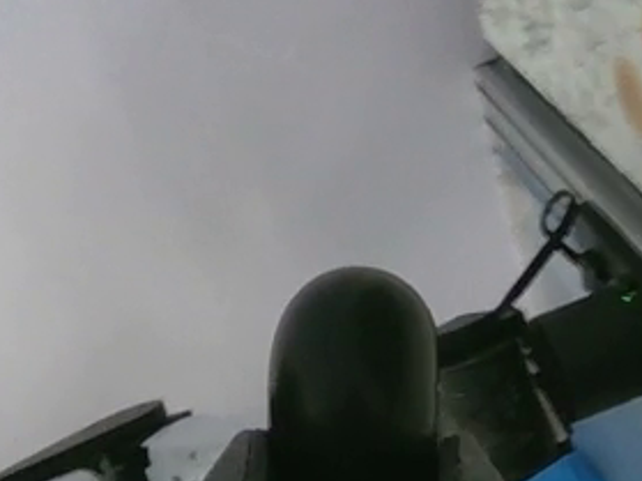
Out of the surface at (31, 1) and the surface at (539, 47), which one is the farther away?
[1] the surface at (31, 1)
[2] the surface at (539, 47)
[1]
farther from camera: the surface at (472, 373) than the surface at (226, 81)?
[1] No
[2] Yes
[1]
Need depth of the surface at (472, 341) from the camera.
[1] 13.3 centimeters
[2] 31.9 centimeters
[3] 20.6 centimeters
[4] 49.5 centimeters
[4]
